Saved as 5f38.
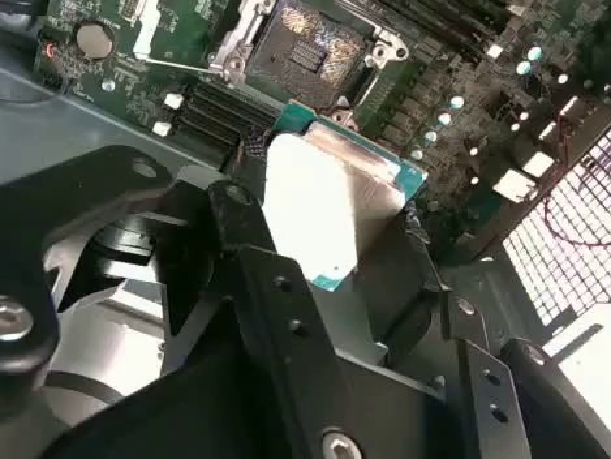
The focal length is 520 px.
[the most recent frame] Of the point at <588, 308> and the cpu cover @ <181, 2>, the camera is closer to the point at <588, 308>.
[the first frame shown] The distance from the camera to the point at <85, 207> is 8cm.
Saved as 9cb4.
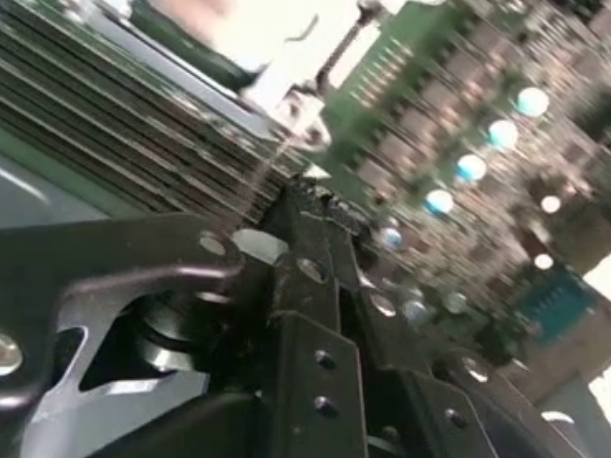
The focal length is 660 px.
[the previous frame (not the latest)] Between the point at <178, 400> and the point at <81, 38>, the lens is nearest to the point at <178, 400>.
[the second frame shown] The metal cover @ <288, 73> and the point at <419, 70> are 4cm apart.
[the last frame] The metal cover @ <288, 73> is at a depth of 20cm.
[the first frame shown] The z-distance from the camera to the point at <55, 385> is 35cm.
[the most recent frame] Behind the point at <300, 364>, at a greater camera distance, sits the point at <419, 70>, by 12cm.
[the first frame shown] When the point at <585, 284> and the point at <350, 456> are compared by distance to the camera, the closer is the point at <350, 456>.
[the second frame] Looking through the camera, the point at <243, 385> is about 10cm away.
